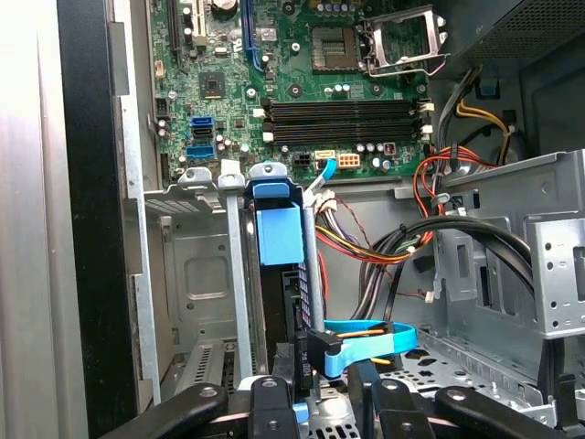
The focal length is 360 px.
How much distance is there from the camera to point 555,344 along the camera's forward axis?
20.1cm

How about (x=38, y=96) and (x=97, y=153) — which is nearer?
(x=97, y=153)

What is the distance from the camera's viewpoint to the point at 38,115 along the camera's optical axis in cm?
30.6

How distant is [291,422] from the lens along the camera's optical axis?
0.290ft

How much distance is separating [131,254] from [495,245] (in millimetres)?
222

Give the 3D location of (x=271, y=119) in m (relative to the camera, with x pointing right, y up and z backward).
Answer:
(-0.018, 0.089, -0.307)

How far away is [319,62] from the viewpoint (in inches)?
12.80

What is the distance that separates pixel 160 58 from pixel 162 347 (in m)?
0.236

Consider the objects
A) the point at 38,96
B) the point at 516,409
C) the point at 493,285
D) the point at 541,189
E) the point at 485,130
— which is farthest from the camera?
the point at 485,130

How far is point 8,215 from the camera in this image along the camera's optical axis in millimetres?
300

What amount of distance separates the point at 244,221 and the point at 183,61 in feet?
0.655

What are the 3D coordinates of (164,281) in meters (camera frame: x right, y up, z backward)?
(-0.109, -0.048, -0.305)

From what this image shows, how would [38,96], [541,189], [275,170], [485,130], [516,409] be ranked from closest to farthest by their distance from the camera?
[275,170]
[516,409]
[541,189]
[38,96]
[485,130]

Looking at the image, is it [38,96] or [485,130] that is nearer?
[38,96]

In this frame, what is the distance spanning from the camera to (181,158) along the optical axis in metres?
0.302

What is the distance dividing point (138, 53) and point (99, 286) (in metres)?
0.200

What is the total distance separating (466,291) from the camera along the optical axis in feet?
0.956

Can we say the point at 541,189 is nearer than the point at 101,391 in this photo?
No

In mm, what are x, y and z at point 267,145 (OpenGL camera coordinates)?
(-22, 68, -314)

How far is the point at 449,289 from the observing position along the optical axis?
11.47 inches

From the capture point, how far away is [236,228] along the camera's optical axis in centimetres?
17.3

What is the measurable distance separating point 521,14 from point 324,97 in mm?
155

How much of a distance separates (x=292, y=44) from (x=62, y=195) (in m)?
0.240
